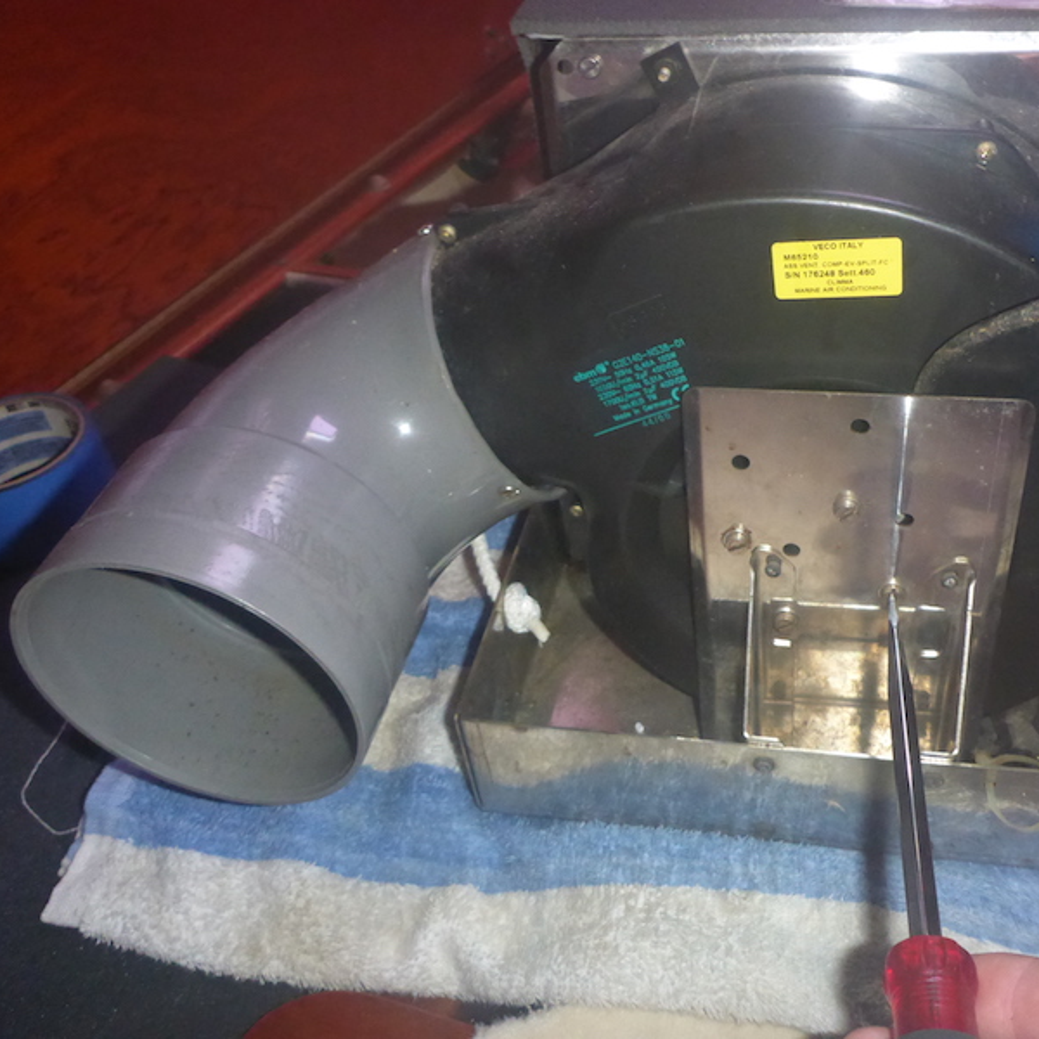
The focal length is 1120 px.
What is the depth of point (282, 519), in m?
0.344
